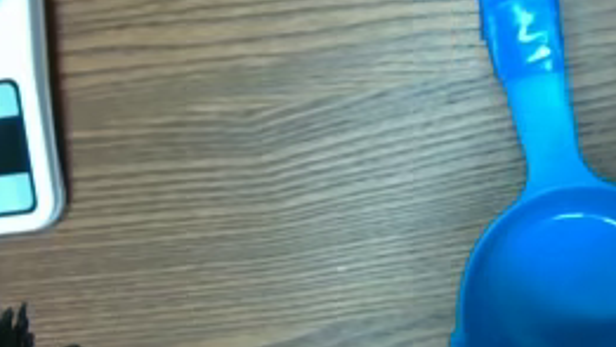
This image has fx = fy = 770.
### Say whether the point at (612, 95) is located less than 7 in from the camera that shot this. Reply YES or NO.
NO

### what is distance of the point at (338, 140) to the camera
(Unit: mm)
316 mm

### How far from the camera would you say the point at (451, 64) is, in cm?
30.2 cm

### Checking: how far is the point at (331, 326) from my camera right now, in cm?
32.0 cm

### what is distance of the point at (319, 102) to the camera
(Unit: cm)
31.7 cm

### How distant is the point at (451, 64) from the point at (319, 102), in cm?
5.7 cm

